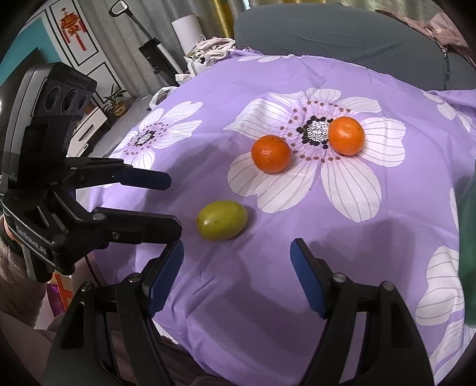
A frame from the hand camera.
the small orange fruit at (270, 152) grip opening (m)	0.04
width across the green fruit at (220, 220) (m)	0.04
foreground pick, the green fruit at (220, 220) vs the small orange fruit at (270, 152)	green fruit
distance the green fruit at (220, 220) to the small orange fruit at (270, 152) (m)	0.08
